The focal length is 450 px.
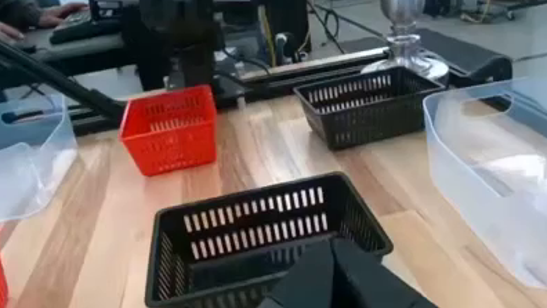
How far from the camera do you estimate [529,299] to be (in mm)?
288

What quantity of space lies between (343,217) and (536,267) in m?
0.14

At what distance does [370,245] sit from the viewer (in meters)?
0.30

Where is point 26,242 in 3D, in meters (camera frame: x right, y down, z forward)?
(-0.248, 0.089, 0.446)

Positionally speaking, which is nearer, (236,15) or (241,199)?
(241,199)

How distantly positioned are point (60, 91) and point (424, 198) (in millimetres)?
555

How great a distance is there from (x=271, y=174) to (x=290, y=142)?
0.08m

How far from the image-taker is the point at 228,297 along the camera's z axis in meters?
0.27

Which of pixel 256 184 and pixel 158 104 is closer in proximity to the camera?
pixel 256 184

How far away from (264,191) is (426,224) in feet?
0.46

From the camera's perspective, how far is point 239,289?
0.27 metres

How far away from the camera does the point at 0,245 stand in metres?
0.45

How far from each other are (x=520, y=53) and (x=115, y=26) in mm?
2897

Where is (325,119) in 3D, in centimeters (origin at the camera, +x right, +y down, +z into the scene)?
(5.8, -3.8, 50.5)

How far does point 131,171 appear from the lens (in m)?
0.56

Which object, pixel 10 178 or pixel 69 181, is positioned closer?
pixel 10 178

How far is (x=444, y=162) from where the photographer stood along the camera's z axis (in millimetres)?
390

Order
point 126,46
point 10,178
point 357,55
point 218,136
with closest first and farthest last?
point 10,178, point 218,136, point 357,55, point 126,46

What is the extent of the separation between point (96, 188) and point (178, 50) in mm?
244

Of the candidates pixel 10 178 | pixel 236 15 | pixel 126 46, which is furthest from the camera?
pixel 126 46

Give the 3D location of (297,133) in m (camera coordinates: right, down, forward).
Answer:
(0.032, -0.026, 0.588)

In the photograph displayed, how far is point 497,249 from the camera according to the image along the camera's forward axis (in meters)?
0.33

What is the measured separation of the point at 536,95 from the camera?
1.570ft
